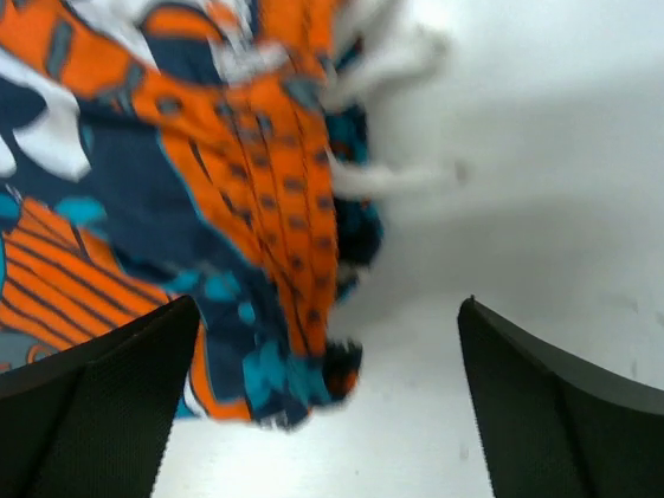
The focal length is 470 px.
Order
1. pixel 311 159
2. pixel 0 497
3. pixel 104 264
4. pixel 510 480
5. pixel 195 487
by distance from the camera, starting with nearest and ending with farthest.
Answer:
pixel 0 497, pixel 510 480, pixel 311 159, pixel 104 264, pixel 195 487

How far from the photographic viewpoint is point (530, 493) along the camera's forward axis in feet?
0.29

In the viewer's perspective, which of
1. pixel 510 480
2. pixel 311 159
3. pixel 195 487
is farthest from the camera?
pixel 195 487

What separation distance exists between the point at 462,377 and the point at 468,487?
0.08 m

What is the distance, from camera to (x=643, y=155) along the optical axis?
15.8cm

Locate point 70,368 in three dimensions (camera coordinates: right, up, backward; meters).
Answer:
(-0.050, -0.023, -0.088)

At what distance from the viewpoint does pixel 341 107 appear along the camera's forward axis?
0.566ft

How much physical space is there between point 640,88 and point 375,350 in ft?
0.50

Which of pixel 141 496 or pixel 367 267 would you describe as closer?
pixel 141 496

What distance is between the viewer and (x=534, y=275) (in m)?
0.19

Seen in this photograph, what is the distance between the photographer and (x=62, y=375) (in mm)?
85

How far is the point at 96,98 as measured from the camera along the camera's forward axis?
0.15 m

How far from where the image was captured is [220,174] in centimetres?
15.2

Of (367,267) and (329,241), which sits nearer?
(329,241)

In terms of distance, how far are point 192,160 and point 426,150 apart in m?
0.09

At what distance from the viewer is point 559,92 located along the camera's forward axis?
156 mm

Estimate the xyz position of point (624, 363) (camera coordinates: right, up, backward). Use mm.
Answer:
(127, -50, -195)

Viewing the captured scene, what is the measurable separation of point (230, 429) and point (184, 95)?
21.3cm

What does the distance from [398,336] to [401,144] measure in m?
0.09

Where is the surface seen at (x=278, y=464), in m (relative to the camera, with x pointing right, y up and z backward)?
(-0.033, -0.136, -0.290)

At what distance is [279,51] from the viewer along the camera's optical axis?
0.461ft

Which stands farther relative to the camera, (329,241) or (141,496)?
(329,241)

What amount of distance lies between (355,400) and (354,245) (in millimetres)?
101
